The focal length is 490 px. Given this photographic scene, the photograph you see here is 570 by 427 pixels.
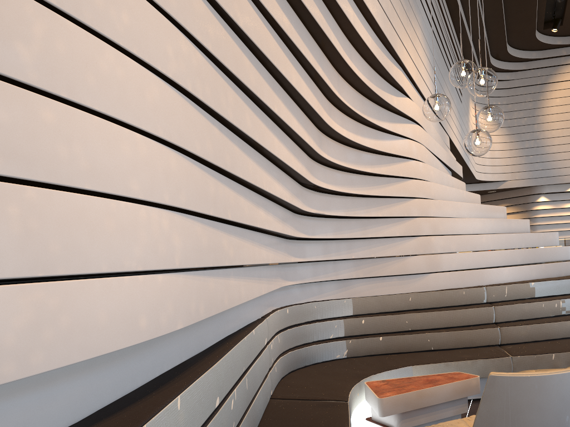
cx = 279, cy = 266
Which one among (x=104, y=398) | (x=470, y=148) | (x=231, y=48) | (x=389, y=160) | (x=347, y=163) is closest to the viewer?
(x=104, y=398)

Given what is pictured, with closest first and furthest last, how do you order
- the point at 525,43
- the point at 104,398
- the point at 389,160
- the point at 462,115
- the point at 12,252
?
the point at 12,252 < the point at 104,398 < the point at 389,160 < the point at 462,115 < the point at 525,43

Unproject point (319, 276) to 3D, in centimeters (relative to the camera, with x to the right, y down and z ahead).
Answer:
(35, 8, 424)

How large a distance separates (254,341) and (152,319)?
1.43 meters

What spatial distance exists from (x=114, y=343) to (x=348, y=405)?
216cm

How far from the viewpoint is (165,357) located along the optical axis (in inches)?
66.8

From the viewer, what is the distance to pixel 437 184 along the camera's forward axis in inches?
197

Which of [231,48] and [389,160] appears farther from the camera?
[389,160]

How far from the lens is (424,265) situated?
15.4 ft

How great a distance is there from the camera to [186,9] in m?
1.48

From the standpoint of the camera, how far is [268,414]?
2.91 metres

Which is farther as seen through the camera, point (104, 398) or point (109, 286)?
point (104, 398)

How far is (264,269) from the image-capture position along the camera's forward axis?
2.93 metres

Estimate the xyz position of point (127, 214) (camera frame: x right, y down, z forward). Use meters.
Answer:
(-0.37, -0.13, 1.19)

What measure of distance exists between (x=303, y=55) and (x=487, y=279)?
338 centimetres

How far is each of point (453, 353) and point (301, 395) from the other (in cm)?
173

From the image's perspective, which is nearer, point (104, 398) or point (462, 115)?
point (104, 398)

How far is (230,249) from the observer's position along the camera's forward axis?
2016 mm

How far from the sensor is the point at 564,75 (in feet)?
36.9

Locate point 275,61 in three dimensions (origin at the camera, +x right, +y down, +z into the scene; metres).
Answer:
(-0.02, -0.94, 2.25)

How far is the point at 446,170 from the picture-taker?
20.1 ft

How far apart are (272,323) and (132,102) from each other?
2409mm

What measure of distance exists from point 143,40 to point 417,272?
12.6ft
